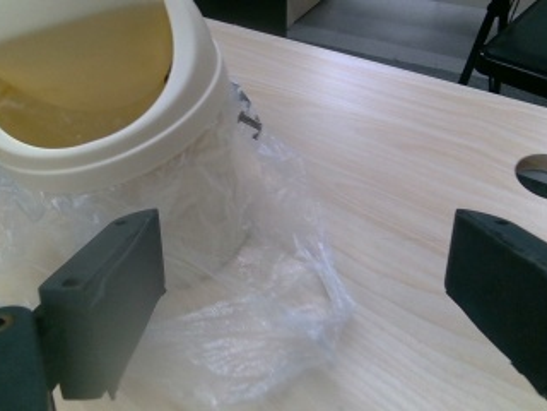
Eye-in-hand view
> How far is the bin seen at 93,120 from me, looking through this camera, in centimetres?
23.6 centimetres
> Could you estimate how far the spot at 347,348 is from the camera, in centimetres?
22.8 centimetres
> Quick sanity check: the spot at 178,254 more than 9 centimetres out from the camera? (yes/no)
yes
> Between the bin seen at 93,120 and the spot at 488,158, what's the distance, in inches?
11.9 inches
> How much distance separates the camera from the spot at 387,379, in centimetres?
21.4 centimetres
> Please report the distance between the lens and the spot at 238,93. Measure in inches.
8.5 inches
